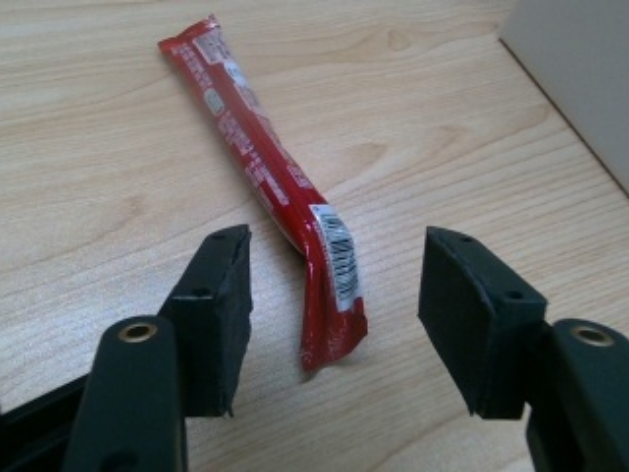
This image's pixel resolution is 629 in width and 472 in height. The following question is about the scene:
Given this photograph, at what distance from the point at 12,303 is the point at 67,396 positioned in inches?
3.05

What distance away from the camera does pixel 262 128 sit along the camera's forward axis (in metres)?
0.148

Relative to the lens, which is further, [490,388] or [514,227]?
[514,227]

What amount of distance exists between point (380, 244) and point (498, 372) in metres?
0.076

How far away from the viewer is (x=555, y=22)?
0.603ft

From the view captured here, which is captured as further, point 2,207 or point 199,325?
point 2,207

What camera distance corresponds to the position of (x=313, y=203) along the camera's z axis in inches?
5.22

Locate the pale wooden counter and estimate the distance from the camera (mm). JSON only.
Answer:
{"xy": [26, 148], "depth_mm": 147}

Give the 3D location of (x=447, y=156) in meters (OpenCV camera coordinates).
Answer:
(0.052, -0.032, 0.172)

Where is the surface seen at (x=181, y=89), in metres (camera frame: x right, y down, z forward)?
(-0.054, -0.060, 0.171)

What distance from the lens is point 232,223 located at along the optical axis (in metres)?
0.144

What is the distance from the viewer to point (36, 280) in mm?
125

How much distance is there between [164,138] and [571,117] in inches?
6.70

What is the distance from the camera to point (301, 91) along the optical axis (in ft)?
0.589

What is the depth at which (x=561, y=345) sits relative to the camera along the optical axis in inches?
2.57

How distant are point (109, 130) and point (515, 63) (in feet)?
0.608

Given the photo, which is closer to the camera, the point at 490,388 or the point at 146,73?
the point at 490,388

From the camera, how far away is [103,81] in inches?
6.60

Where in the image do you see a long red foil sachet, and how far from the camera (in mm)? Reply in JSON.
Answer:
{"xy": [276, 177], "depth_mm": 138}
